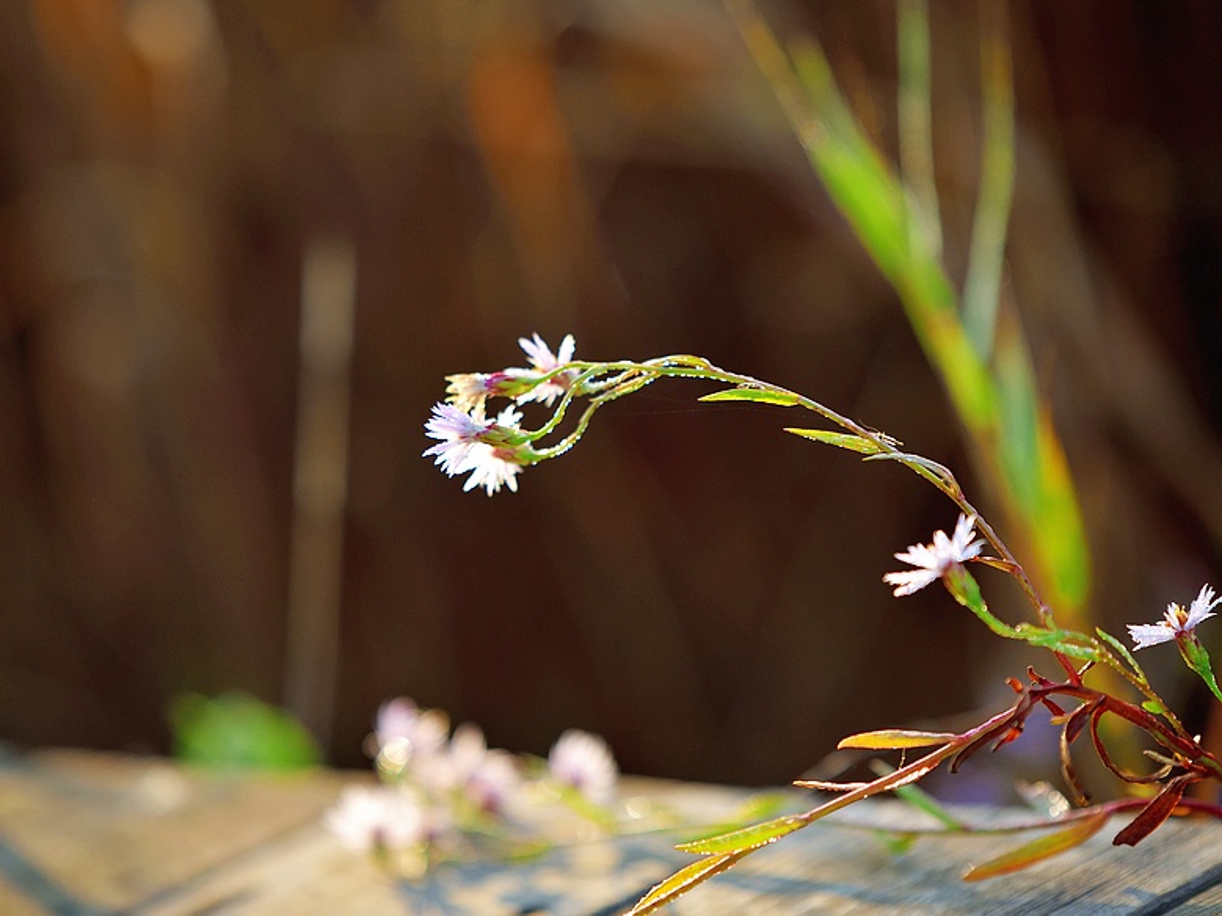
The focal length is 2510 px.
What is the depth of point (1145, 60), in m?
0.622
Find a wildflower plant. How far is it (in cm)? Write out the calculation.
Position in the image: (474, 794)
Endpoints: (342, 794), (650, 817)
Size in the image = sqrt((650 - 342)**2 + (817 - 794)**2) = 309 px
Actual size ~ 5.8 cm
Depth = focal length * actual size / size in the image = 2510 * 5.8 / 309 = 47.1 cm
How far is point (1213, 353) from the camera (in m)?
0.616
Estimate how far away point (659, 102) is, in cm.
69.0
